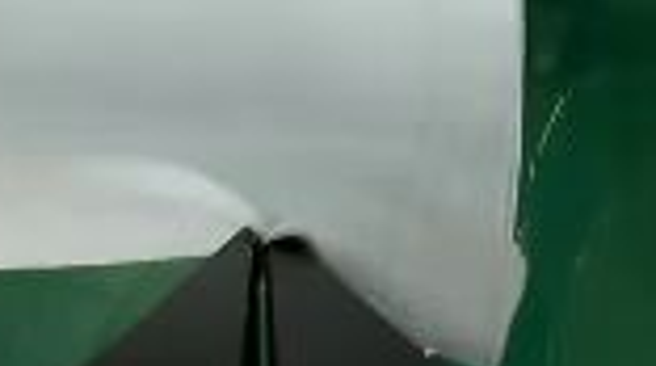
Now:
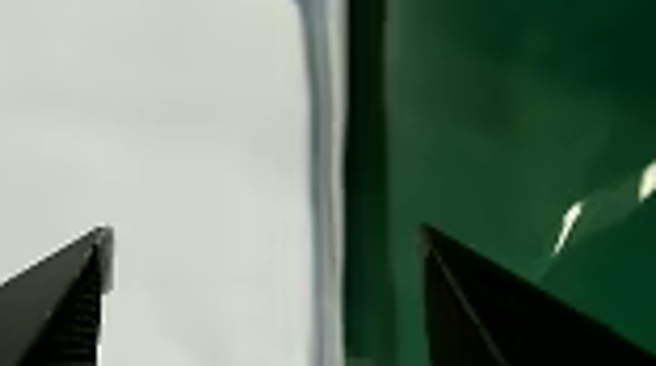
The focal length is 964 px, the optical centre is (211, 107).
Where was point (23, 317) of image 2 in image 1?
on the gripper
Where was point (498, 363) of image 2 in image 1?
on the gripper
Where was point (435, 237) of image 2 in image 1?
on the gripper
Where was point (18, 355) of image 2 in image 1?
on the gripper
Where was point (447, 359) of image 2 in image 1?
on the gripper
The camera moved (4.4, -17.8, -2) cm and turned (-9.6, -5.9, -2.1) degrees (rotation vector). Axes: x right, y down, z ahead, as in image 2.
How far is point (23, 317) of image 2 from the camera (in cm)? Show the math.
In image 1: it moves with the camera, so can't triangulate
Estimated depth ≈ 12.9 cm
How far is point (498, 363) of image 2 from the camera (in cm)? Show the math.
In image 1: it moves with the camera, so can't triangulate
Estimated depth ≈ 12.5 cm
